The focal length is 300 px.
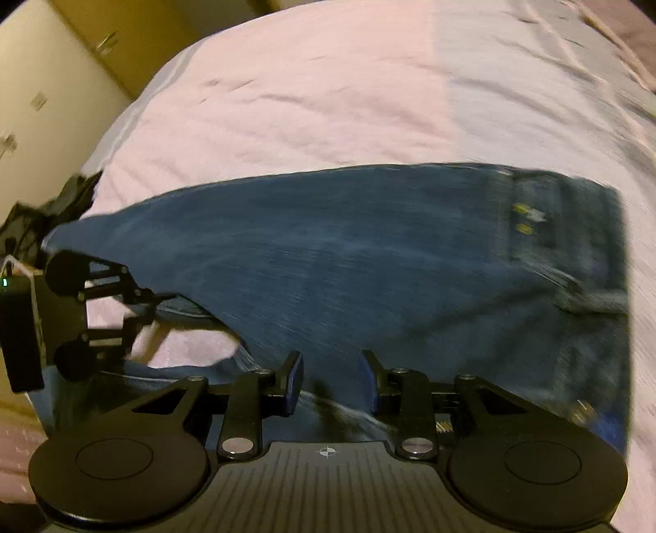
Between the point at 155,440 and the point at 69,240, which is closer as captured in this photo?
the point at 155,440

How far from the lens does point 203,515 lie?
36mm

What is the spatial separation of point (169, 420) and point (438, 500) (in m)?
0.06

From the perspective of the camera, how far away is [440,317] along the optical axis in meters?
0.18

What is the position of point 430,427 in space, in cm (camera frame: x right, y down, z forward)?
(2.7, 3.5, 6.2)

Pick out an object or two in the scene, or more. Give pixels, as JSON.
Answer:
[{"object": "bed", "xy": [308, 94]}, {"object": "jeans", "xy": [369, 254]}]

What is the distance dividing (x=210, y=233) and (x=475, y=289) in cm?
26.8

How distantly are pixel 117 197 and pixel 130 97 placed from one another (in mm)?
1612

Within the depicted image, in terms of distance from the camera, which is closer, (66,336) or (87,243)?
(66,336)

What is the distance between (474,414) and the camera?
64 millimetres

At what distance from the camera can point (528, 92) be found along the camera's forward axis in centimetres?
25.1

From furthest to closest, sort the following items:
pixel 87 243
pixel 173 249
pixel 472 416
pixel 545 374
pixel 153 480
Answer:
pixel 87 243 > pixel 173 249 > pixel 545 374 > pixel 472 416 > pixel 153 480

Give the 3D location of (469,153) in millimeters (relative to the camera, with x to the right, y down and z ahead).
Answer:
(154, -132, 260)

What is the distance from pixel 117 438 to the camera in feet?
0.16

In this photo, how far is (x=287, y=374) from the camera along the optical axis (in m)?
0.10

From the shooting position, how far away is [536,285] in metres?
0.16

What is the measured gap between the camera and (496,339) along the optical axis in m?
0.17

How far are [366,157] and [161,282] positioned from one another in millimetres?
272
